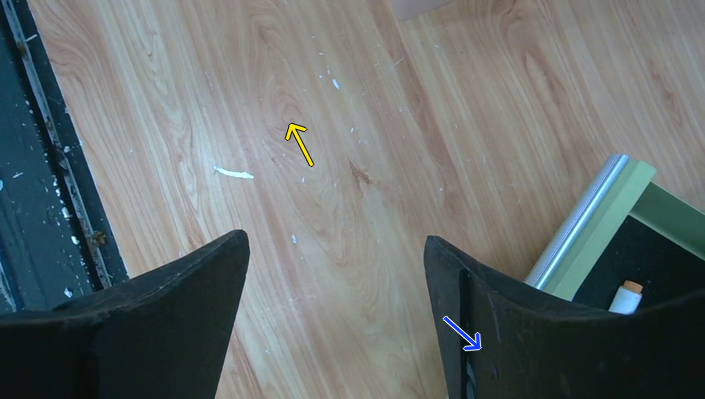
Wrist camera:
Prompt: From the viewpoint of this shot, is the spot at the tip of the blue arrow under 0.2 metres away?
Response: Yes

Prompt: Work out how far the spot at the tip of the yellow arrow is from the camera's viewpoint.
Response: 0.280 metres

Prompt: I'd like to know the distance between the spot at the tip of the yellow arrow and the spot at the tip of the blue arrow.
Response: 0.230 metres

